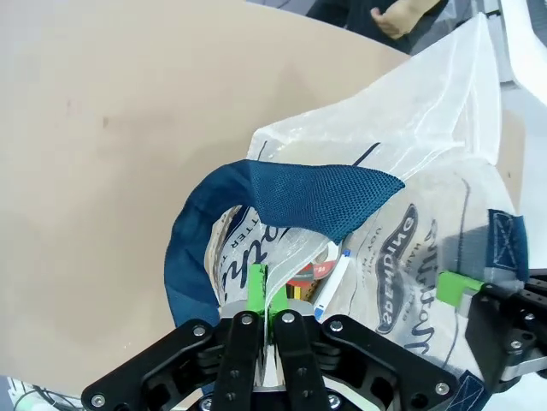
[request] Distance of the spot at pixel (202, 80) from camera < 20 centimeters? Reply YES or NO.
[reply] NO
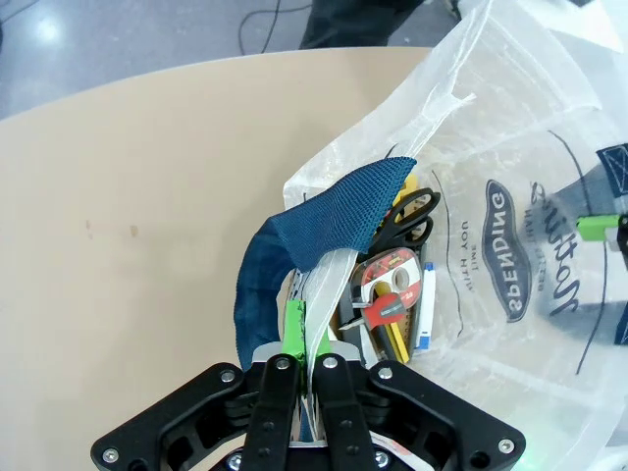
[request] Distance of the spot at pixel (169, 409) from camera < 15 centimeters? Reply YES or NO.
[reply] YES
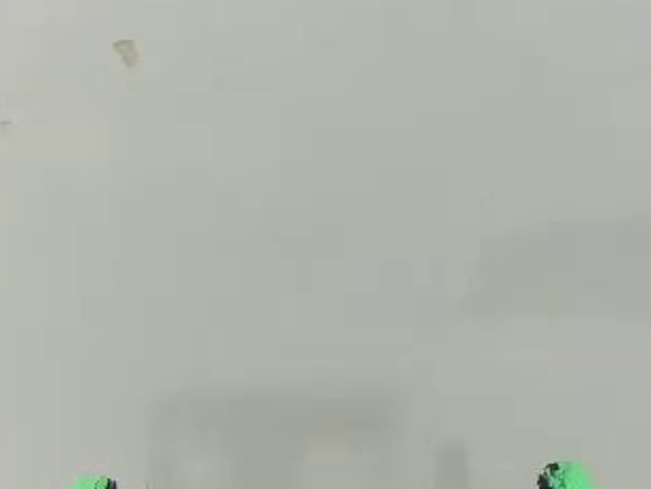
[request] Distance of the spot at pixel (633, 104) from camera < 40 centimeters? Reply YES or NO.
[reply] YES
